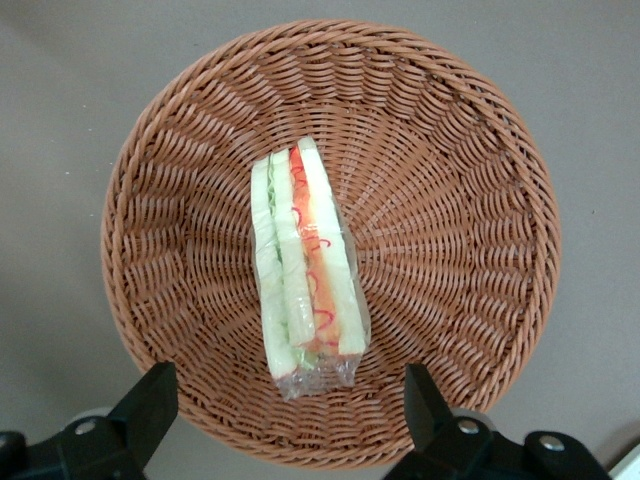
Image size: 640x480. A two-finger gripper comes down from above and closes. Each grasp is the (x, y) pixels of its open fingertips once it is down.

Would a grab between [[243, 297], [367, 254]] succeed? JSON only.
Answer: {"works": true}

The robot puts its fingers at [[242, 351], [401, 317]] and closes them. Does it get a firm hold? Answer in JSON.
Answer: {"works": true}

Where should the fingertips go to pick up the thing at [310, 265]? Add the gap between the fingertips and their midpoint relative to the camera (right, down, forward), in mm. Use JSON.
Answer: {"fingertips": [[232, 300], [384, 272]], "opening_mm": 83, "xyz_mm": [-8, 22, 206]}

